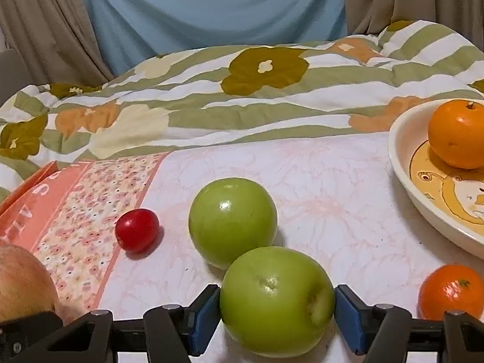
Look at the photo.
Prompt: If you rotated the image a half turn, which side of the green apple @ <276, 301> would the orange @ <464, 131> be on, right or left?
Response: Left

Prompt: After a horizontal mirror of the image, is the orange @ <464, 131> found to the right or left of the green apple?
Response: Left

Prompt: Suppose the orange @ <464, 131> were placed in the green apple's spot. Would it appear larger in the camera image than it does now?
Response: Yes

Prompt: A robot reported the green apple as the more distant object compared with the orange @ <464, 131>. Was that report accurate?
Response: No

